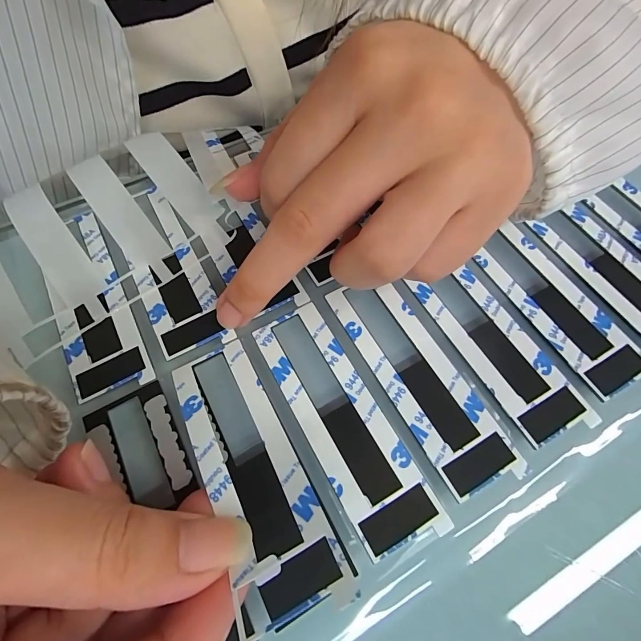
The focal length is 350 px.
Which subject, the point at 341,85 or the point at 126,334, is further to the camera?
the point at 126,334

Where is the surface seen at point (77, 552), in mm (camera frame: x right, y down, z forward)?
(-50, 47, 72)

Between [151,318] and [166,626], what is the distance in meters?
0.099

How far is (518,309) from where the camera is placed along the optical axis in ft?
0.467

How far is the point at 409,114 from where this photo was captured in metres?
0.094

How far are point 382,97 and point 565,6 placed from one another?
0.203 feet

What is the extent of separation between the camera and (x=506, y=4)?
10.3 cm

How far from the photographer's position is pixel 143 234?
0.155 m

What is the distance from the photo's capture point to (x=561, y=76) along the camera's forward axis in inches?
4.19

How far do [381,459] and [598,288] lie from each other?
0.373 ft

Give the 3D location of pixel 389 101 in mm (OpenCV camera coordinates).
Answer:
(18, -59, 95)

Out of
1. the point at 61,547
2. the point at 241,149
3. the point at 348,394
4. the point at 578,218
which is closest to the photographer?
the point at 61,547

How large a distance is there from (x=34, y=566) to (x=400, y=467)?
95 millimetres

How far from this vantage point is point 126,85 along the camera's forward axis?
0.164 meters

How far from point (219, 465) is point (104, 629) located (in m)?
0.044

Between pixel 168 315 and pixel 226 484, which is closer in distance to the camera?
pixel 226 484

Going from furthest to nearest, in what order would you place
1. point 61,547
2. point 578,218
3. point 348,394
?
point 578,218, point 348,394, point 61,547

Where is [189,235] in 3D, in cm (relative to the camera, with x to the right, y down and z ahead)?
(-5.9, -3.8, 15.9)

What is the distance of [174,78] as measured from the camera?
177 millimetres

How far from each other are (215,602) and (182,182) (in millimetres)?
153

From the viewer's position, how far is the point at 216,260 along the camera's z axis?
15.3 cm

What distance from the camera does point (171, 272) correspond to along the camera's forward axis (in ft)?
0.494

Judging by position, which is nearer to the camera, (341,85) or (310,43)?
(341,85)
